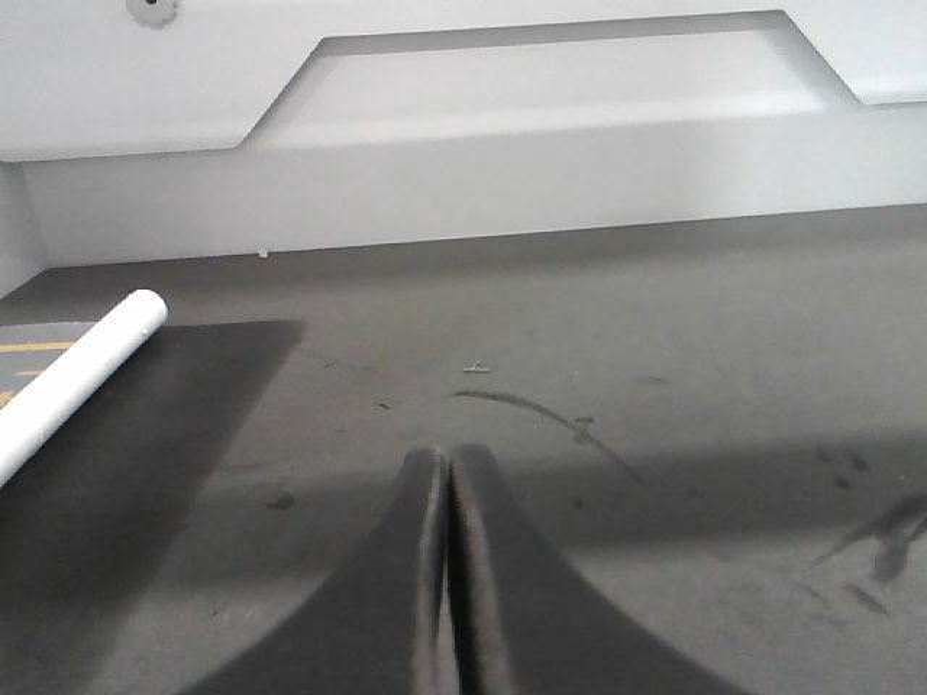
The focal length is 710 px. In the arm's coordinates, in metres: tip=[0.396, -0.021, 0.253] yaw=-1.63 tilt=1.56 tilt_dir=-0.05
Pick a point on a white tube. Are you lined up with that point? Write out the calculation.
White tube: pixel (49, 398)
Spot straight below the gripper: (458, 622)
Error right in the picture ~ -0.260 m
Error up in the picture ~ 0.311 m
Picture right, in the arm's axes = (cos(yaw), sin(yaw)) = (cos(-1.63), sin(-1.63)) = (-0.059, -0.998)
Picture up, in the arm's axes = (-sin(yaw), cos(yaw)) = (0.998, -0.059)
Move = error right * picture right + error up * picture up = -0.260 * (-0.059, -0.998) + 0.311 * (0.998, -0.059) = (0.326, 0.241) m
Goal = tip + move = (0.396, -0.021) + (0.326, 0.241) = (0.722, 0.220) m
Length of the move = sqrt(0.326**2 + 0.241**2) = 0.405 m
Lined up (within 0.02 m)? 0.405 >= 0.02, so no
